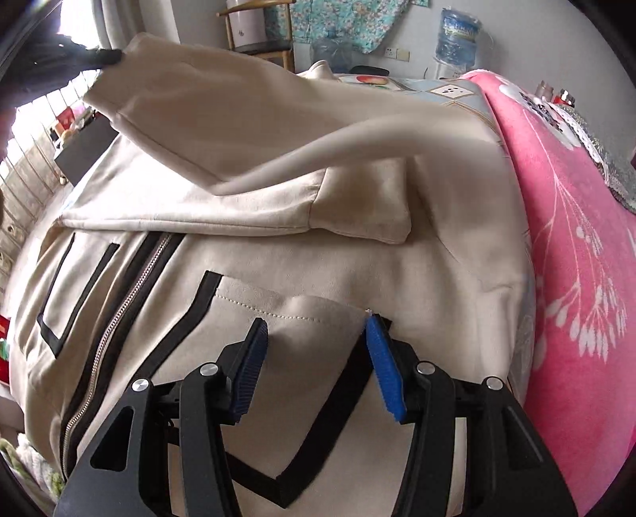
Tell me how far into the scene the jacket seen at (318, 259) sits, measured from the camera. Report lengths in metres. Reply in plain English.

From the viewpoint of this photo, the jacket seen at (318, 259) is 0.150 m away.

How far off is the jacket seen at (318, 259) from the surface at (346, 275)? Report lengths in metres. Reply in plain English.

Measured point to point, the surface at (346, 275) and the jacket seen at (318, 259) are 0.020 m apart.

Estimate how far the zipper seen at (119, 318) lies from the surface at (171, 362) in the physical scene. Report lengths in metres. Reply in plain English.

Measured point to point, the surface at (171, 362) and the zipper seen at (119, 318) are 0.071 m apart.

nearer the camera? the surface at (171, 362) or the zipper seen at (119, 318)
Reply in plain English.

In the depth comparison of the surface at (171, 362) and the zipper seen at (119, 318), the closer one is the surface at (171, 362).

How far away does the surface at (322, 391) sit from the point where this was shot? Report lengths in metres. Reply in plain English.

The surface at (322, 391) is at a depth of 0.115 m.

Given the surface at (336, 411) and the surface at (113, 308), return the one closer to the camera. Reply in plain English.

Checking the surface at (336, 411) against the surface at (113, 308), the one with less depth is the surface at (336, 411).

